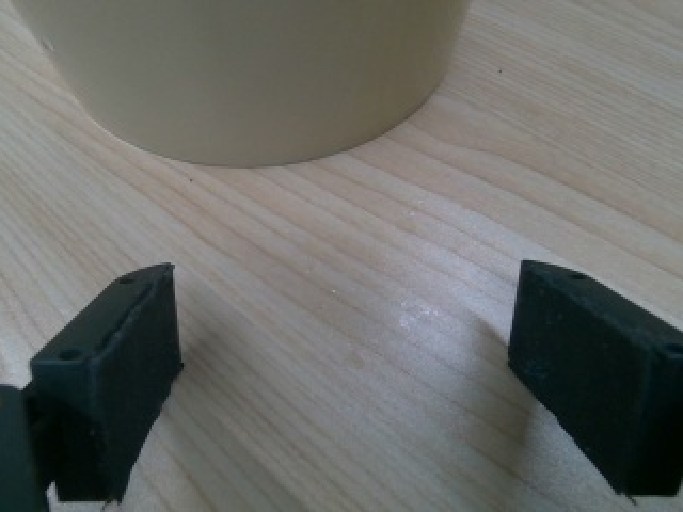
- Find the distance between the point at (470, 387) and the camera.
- approximately 10.4cm
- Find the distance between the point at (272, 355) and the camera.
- approximately 10.4cm
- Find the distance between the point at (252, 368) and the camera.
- approximately 10.2cm
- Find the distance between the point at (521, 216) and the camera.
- approximately 12.8cm
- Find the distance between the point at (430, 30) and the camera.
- approximately 11.7cm
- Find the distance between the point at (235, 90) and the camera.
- approximately 10.6cm
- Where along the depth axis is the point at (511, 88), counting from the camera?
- approximately 15.2cm
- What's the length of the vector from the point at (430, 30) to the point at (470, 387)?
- approximately 8.6cm
